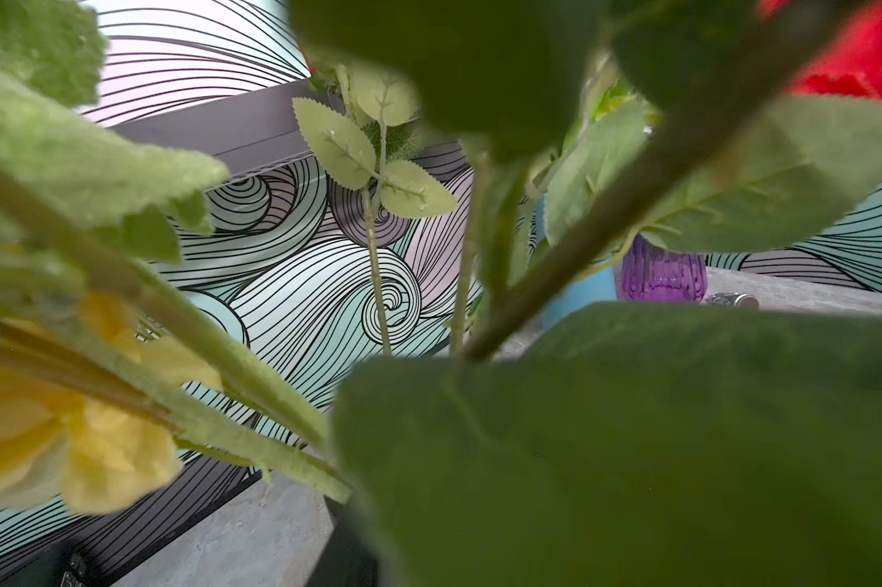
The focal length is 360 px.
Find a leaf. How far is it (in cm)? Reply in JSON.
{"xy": [340, 147], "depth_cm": 19.7}
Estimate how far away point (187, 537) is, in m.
0.417
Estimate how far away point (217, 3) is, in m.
0.393
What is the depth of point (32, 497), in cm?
7.7
